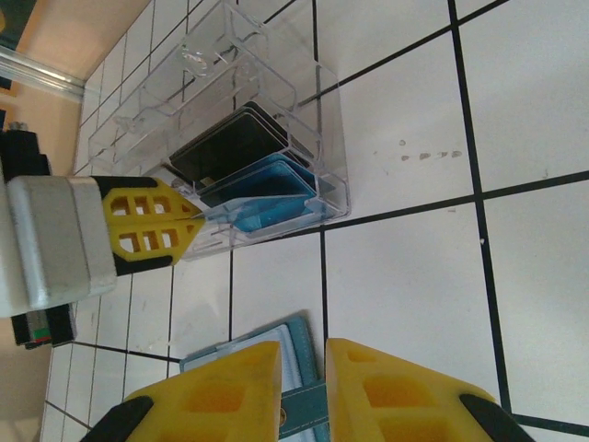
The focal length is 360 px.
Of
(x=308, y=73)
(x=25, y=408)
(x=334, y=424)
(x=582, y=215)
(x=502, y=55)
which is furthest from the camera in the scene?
(x=25, y=408)

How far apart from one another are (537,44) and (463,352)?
0.150 m

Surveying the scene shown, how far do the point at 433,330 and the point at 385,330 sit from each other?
0.092ft

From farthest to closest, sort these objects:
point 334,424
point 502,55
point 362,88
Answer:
point 362,88 > point 502,55 > point 334,424

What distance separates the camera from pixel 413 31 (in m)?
0.218

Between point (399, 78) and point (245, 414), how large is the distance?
0.214 meters

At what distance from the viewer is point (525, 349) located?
0.156 m

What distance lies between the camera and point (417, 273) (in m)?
0.194

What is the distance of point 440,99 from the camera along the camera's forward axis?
0.200 m

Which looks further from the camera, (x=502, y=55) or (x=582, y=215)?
(x=502, y=55)

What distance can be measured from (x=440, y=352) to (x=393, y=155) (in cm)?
11.1

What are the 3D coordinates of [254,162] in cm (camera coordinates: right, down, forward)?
(-2.4, -3.7, 21.5)

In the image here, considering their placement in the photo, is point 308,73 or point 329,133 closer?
point 329,133

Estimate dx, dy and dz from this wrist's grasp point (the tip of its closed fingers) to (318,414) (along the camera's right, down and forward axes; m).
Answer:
(0.012, 0.072, 0.109)

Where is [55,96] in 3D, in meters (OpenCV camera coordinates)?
(-0.512, -0.276, 0.771)

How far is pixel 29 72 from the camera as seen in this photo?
72.1 cm

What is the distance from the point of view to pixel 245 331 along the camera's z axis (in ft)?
0.931

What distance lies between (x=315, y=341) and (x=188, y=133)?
0.540 feet

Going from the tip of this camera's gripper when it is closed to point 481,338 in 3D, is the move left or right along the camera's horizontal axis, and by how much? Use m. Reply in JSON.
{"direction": "right", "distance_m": 0.085}

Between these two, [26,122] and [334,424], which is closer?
[334,424]

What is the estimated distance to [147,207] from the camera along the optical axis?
197 millimetres

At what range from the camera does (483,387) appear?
0.164 m

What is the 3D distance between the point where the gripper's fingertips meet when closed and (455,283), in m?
0.117

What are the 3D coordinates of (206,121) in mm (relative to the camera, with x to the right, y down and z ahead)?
(-58, -68, 239)

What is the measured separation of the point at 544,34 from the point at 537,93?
0.028 metres

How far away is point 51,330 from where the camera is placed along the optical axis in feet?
0.522

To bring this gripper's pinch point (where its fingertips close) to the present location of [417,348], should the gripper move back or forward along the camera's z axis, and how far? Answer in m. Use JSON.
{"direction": "forward", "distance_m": 0.095}
